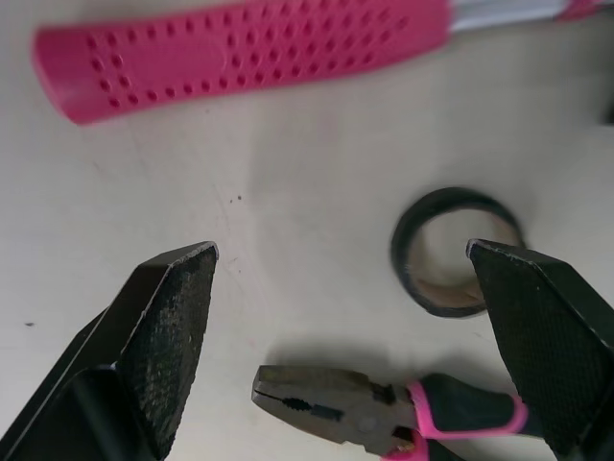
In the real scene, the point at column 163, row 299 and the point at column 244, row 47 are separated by 0.07m, point to point.
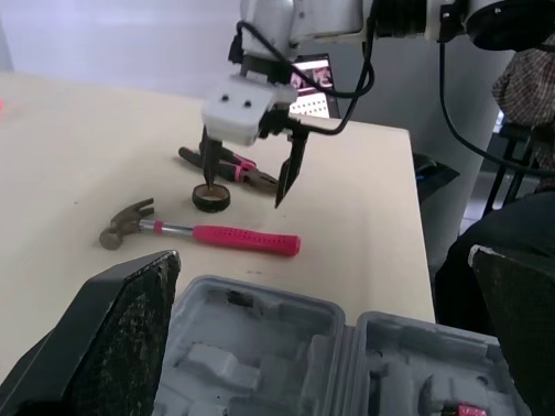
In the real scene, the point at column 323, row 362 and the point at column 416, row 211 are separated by 0.26m, point to point.
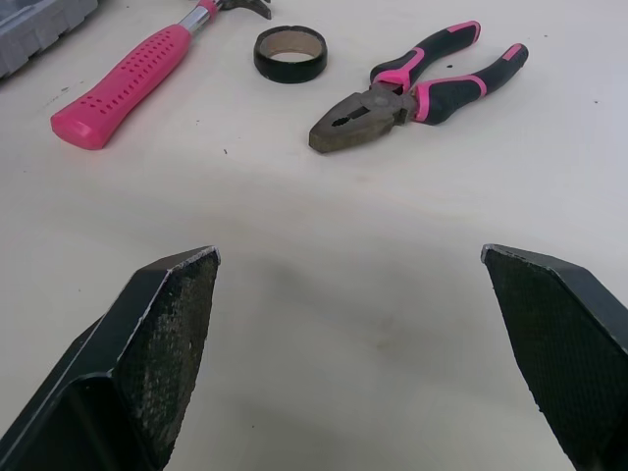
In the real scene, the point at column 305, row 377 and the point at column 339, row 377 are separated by 0.01m, point to point.
